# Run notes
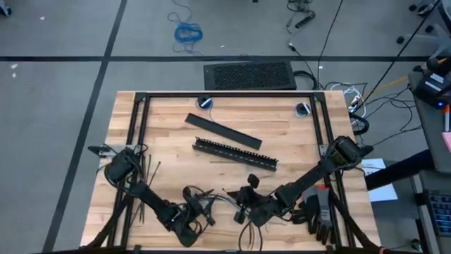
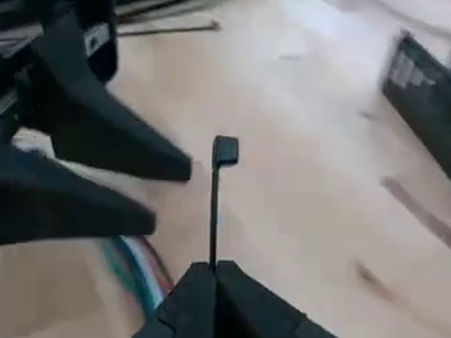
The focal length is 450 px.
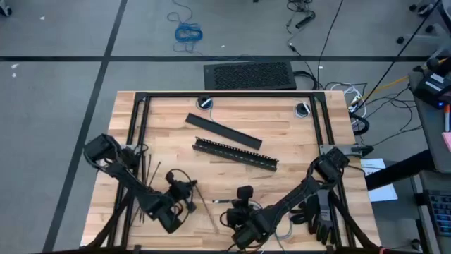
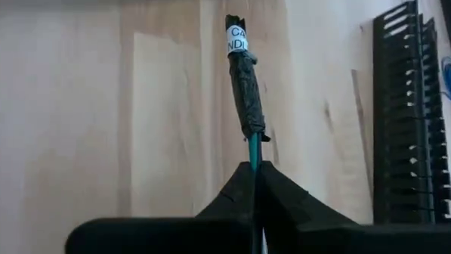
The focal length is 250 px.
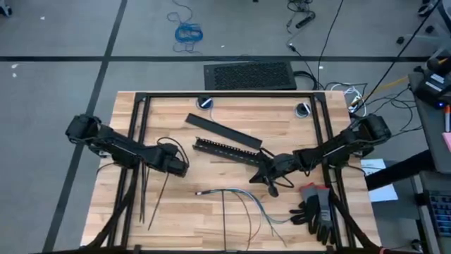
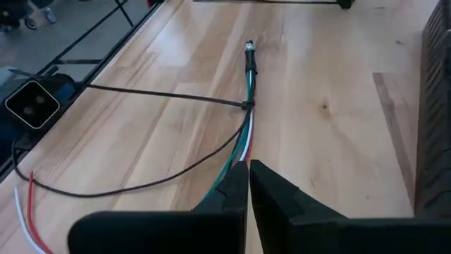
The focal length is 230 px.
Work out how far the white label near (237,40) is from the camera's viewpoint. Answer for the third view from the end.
4.7 inches
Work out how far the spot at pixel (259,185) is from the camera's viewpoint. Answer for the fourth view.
3.4 inches
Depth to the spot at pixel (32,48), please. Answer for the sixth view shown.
98.8 inches
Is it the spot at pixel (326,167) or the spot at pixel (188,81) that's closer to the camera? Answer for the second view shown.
the spot at pixel (326,167)
